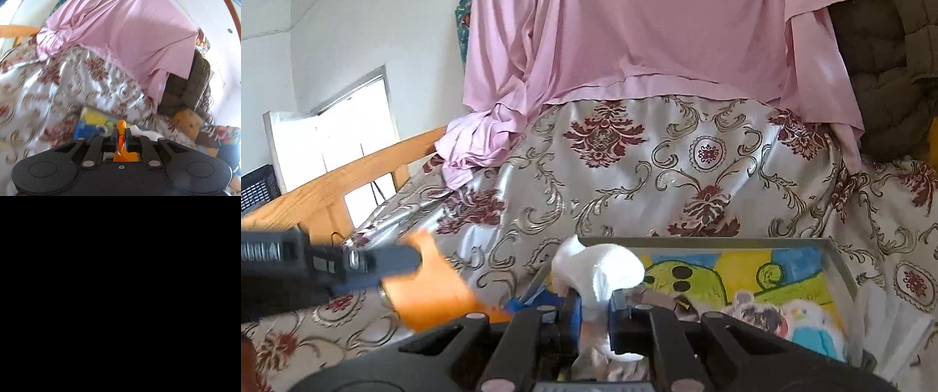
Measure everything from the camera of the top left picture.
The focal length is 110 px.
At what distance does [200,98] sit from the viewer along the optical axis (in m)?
0.687

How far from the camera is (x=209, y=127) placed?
1.849ft

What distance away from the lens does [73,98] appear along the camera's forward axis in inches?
16.19

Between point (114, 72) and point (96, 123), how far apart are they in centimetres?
35.8

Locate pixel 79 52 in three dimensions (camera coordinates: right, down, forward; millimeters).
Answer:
(-242, -292, 566)

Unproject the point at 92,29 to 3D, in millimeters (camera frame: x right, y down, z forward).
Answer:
(-233, -591, 727)

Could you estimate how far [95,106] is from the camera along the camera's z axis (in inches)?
18.40

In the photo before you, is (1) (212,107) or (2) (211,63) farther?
(1) (212,107)

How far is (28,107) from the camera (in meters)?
0.194

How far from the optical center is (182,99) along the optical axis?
0.742 metres

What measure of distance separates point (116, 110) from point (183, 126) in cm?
52.0

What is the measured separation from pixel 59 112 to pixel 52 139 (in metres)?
0.129

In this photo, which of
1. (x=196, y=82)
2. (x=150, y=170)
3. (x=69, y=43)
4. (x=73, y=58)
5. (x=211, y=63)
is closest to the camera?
(x=150, y=170)

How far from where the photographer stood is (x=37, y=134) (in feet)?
0.613

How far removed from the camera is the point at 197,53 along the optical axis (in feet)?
2.435

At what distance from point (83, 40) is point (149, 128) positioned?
797 mm

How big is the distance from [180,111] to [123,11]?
965 millimetres

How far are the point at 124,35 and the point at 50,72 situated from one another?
2.345 feet

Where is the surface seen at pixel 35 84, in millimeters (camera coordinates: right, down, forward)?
(-258, -58, 262)

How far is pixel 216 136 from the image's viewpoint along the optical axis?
1.584ft

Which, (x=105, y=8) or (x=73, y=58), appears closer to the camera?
(x=73, y=58)

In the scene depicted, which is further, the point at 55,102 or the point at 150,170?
the point at 55,102

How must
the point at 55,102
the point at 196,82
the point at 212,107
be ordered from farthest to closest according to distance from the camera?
the point at 212,107 > the point at 196,82 > the point at 55,102
